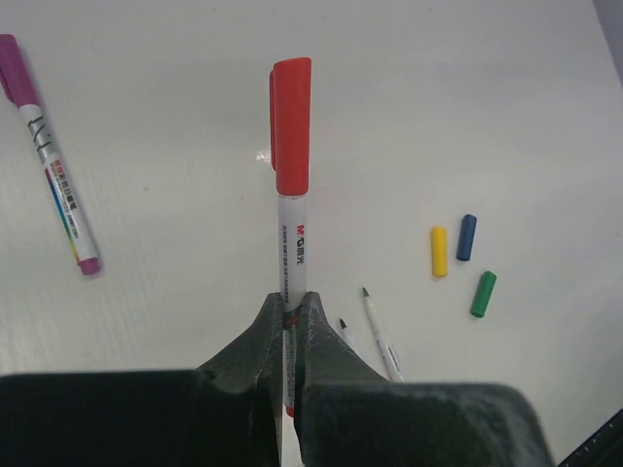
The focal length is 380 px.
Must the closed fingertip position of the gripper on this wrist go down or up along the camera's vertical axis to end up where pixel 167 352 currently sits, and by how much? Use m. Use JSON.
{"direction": "down", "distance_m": 0.044}

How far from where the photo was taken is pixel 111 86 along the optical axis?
0.236 m

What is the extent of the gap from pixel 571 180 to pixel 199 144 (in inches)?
16.49

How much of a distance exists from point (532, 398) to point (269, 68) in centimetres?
36.8

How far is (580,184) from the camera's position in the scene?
0.442 m

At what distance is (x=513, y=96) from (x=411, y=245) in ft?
0.782

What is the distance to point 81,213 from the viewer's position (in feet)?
0.709

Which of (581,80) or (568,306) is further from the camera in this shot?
(581,80)

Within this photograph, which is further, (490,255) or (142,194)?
(490,255)

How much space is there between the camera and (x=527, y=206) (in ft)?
1.284

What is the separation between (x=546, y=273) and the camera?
386 mm

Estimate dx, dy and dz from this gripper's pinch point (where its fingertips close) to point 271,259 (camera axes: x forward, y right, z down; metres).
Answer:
(0.113, -0.023, -0.009)

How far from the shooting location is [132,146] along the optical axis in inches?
9.26

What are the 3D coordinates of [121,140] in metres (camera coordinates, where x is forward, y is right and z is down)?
(0.232, -0.121, -0.060)

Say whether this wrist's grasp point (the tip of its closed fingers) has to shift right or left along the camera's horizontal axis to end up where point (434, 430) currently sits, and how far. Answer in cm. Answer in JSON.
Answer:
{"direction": "right", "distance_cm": 1.8}

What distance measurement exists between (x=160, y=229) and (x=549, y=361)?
0.370 meters

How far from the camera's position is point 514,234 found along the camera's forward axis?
14.76 inches

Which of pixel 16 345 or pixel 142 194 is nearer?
pixel 16 345

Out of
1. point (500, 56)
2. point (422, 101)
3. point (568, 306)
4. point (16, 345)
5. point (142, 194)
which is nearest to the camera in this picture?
point (16, 345)

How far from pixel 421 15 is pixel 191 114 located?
26.6cm

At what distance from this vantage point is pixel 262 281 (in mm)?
255

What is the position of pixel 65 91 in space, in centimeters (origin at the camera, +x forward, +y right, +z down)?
(22.4, -15.0, -8.7)

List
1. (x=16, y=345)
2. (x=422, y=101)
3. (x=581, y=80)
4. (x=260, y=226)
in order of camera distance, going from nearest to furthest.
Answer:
(x=16, y=345), (x=260, y=226), (x=422, y=101), (x=581, y=80)

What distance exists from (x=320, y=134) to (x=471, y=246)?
16.7 centimetres

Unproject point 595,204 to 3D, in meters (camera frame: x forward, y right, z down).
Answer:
(0.449, 0.334, -0.038)

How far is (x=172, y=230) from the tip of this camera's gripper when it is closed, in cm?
12.4

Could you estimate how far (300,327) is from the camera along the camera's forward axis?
4.20 inches
